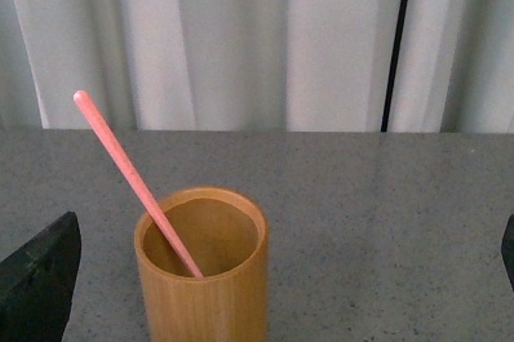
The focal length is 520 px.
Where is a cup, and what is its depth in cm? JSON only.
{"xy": [208, 321], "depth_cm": 29.2}
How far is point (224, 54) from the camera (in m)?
0.605
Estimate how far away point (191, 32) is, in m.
0.574
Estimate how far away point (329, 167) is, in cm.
57.8
